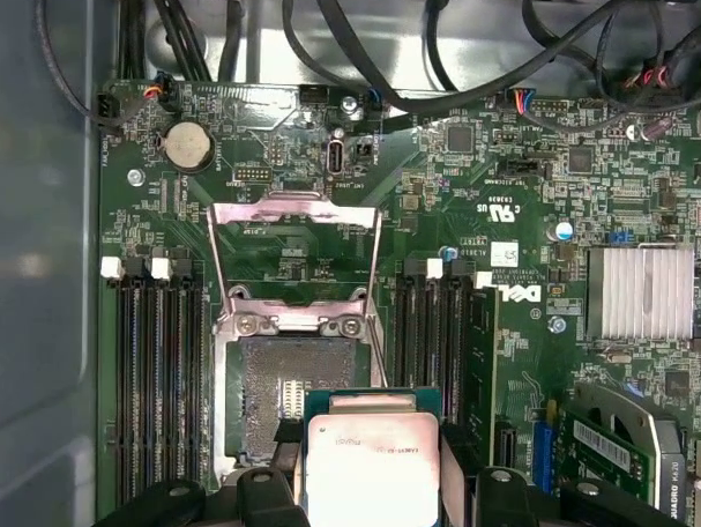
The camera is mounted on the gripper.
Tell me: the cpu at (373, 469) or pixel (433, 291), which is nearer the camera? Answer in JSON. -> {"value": "cpu at (373, 469)"}
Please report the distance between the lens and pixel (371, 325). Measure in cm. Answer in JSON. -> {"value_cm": 21}
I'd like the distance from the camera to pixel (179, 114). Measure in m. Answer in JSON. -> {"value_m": 0.21}
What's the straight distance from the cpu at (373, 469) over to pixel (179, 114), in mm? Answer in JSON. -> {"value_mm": 169}
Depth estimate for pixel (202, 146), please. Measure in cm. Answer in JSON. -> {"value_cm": 20}
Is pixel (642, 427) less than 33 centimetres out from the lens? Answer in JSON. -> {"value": true}
